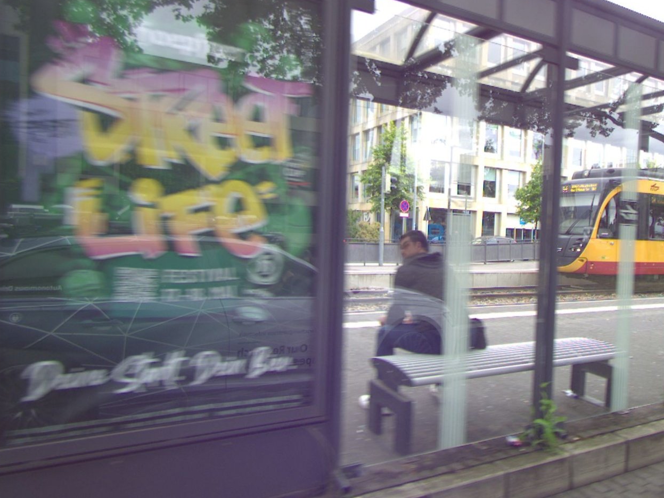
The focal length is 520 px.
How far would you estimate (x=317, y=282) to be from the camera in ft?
7.70

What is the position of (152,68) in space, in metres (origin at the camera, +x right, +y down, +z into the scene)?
(-0.66, -0.64, 2.05)

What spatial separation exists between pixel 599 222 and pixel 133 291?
53.6ft

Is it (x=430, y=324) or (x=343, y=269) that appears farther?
(x=430, y=324)

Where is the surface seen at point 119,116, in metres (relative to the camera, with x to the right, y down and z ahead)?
(-0.78, -0.47, 2.06)

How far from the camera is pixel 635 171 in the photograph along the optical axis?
10.8 ft

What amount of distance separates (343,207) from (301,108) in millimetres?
446

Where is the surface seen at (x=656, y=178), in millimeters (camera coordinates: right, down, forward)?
(10165, -2138, 15366)

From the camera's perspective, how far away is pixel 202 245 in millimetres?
2157

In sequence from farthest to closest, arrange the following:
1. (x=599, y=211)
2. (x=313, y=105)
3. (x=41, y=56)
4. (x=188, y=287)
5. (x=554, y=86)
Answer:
(x=599, y=211), (x=554, y=86), (x=313, y=105), (x=188, y=287), (x=41, y=56)

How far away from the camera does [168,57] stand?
2.08 meters

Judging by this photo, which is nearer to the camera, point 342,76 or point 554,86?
point 342,76

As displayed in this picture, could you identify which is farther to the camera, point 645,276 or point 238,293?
point 645,276

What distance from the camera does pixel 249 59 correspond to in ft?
7.32

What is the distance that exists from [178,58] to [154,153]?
14.2 inches

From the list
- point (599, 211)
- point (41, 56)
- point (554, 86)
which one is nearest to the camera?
point (41, 56)

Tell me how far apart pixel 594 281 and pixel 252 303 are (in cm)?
1703

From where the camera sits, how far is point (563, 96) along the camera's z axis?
2.92m

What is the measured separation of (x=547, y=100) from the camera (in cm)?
293

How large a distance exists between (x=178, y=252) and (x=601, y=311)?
7318mm

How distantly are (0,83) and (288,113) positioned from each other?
0.99 m

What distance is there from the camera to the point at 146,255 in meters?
2.10

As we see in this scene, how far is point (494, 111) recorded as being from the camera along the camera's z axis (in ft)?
16.4
